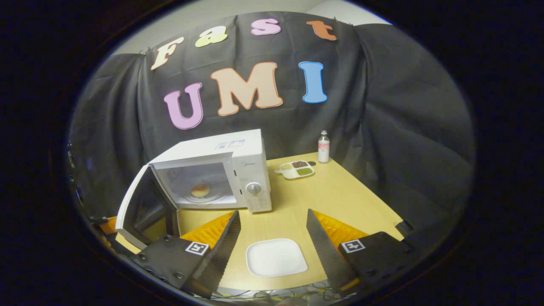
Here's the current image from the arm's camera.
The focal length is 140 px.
Need depth of the surface at (x=242, y=197) from the camera. In centimeters, please.
Around 44.1 centimeters.

Please verify whether the lens is less than 38 centimeters from the surface at (x=248, y=64).
no

Guess how far the surface at (x=251, y=188) is from the lens. In centimeters, please.
37.2 centimeters, roughly.

What distance is the surface at (x=177, y=71) from the camera at in centimeters?
Its depth is about 51.6 centimeters.

